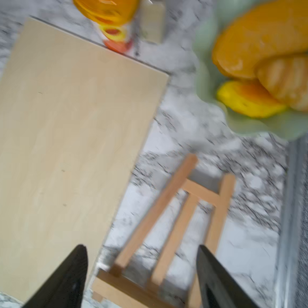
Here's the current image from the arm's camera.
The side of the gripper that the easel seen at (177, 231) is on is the right.
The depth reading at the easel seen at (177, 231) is 30cm.
